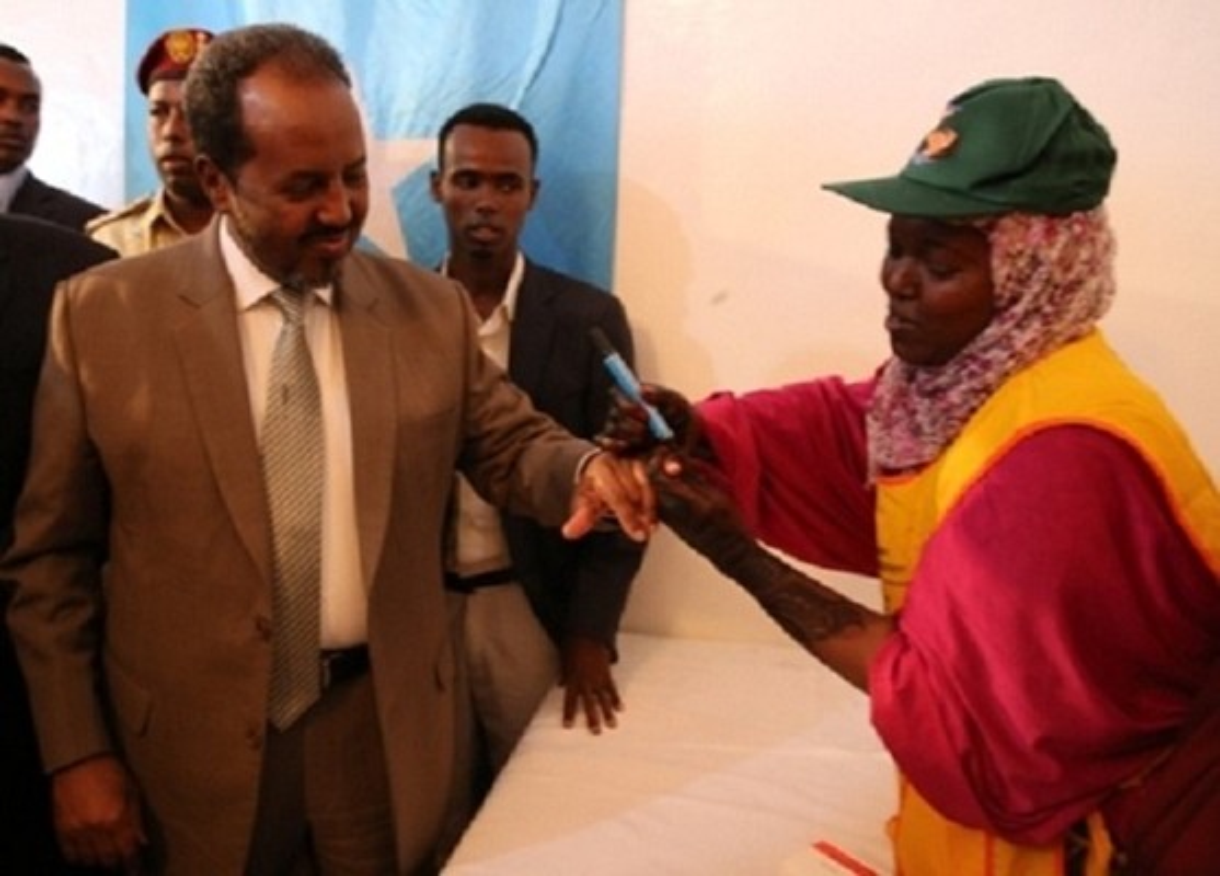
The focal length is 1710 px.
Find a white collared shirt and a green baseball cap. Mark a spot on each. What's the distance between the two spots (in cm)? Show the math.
White collared shirt: at (336, 432), depth ~ 176.0 cm
Green baseball cap: at (999, 158), depth ~ 151.1 cm
Offset in the image plane ~ 67.1 cm
Depth offset = 176.0 - 151.1 = 24.9 cm
Total distance = sqrt(offset in the image plane**2 + depth offset**2) = sqrt(67.1**2 + 24.9**2) = 71.6 cm
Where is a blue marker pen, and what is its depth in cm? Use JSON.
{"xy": [629, 384], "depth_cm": 174.7}
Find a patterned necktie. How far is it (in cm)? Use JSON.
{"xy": [294, 513], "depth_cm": 173.3}
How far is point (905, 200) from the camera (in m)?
1.54
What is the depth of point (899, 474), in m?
1.66
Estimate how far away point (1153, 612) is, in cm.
144.8
